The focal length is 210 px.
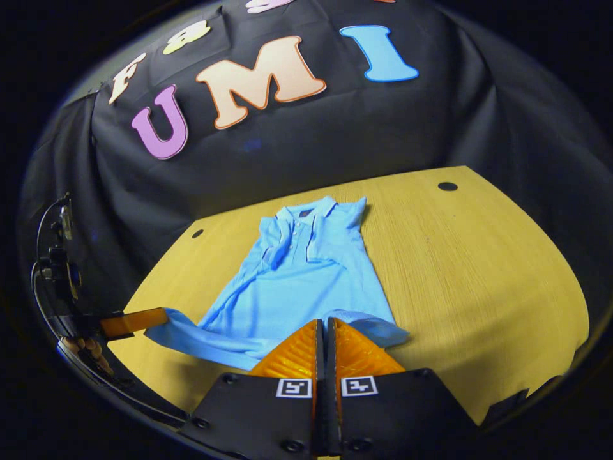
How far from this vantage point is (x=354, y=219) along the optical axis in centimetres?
39.3

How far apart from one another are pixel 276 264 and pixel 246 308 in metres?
0.11

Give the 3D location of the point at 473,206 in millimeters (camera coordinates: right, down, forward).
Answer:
(359, -61, 330)

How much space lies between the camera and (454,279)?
8.94 inches

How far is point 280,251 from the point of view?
392 millimetres

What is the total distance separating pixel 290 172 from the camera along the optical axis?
0.61m

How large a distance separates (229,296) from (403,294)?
291mm

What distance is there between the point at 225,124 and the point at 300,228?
1.432ft

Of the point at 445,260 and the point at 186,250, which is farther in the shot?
the point at 186,250

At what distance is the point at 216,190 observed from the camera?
67.0cm

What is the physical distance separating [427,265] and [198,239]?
65.3 cm

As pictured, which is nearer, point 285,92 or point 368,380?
point 368,380

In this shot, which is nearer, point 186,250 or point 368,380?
point 368,380

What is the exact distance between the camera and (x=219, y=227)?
631mm

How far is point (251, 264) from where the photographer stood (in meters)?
0.39

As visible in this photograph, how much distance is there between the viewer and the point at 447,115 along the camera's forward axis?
1.370 ft

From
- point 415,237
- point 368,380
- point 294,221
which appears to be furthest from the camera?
point 294,221

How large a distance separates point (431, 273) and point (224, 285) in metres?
0.38

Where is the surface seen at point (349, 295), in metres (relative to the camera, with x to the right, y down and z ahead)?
(0.061, 0.107, 0.276)

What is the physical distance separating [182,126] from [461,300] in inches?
33.18

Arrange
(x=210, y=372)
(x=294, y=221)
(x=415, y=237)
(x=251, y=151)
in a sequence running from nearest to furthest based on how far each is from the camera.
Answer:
(x=210, y=372) → (x=415, y=237) → (x=294, y=221) → (x=251, y=151)

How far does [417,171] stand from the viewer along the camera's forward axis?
0.54 metres

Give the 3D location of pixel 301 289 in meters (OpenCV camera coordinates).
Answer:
(-0.009, 0.108, 0.316)
